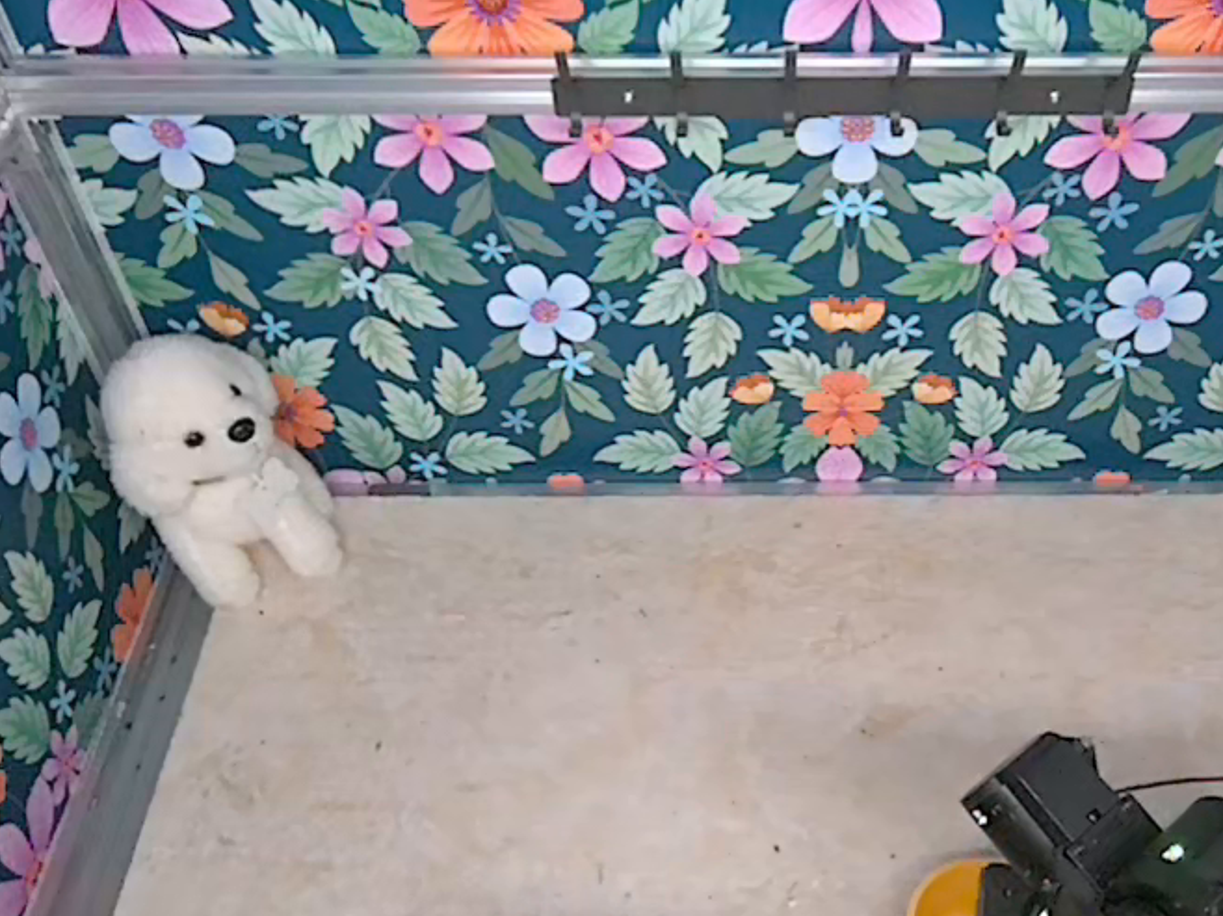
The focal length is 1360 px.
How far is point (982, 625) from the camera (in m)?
1.141
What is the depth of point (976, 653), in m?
1.115
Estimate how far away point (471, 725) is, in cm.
107.4
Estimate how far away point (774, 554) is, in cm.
118.8
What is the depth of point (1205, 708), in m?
1.087
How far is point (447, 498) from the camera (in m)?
1.252
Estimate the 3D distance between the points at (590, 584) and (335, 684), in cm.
22.4
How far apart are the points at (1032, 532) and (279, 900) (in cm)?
69.1
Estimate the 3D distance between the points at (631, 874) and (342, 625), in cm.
34.8
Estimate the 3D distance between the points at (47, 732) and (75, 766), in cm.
4.3
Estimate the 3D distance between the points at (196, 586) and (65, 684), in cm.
12.5
